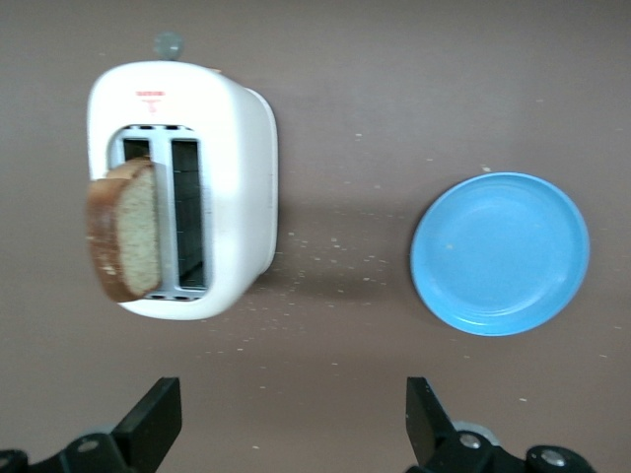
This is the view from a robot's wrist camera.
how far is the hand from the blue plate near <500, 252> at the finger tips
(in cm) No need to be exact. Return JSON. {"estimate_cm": 38}
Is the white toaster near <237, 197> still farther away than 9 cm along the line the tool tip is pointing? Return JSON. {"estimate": true}
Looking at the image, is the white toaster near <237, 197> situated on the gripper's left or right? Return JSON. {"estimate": "left"}
